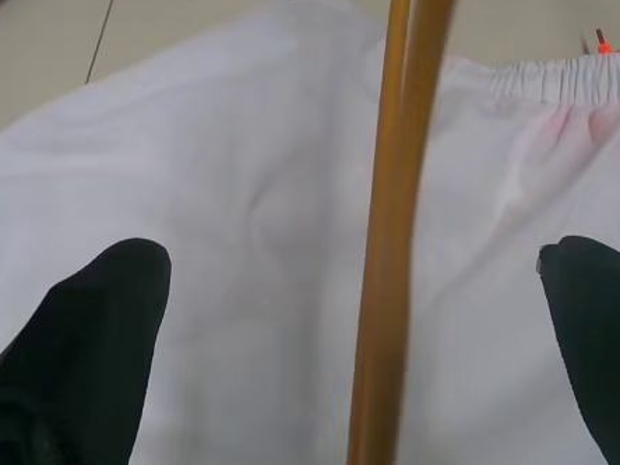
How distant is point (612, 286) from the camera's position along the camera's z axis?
3.12 inches

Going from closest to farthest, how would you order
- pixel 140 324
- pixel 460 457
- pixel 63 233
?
pixel 140 324, pixel 460 457, pixel 63 233

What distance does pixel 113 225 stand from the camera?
24.5 centimetres

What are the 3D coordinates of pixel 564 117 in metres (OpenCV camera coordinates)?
(0.113, -0.051, 0.242)

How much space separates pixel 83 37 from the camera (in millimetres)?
326

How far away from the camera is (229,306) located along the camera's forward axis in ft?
0.727

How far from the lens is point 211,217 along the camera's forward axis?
23.8cm

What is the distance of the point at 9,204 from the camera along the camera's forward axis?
25.4cm

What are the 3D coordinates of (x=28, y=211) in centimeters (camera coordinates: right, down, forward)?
(-12.9, -1.0, 25.2)

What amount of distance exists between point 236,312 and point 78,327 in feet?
0.495

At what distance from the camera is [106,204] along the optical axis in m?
0.250

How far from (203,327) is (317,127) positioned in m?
0.101

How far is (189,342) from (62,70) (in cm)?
19.4

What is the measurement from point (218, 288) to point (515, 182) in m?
0.133

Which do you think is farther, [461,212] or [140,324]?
[461,212]

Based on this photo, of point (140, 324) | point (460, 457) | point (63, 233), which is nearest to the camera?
point (140, 324)

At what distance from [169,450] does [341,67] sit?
0.180 m

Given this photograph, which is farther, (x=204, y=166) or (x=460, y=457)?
(x=204, y=166)

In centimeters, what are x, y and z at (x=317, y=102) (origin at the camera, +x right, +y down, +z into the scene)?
(0.4, -6.0, 25.4)

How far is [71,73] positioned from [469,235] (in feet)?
0.781

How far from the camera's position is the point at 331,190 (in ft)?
0.777

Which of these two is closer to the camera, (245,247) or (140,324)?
(140,324)

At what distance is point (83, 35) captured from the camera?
1.070 feet
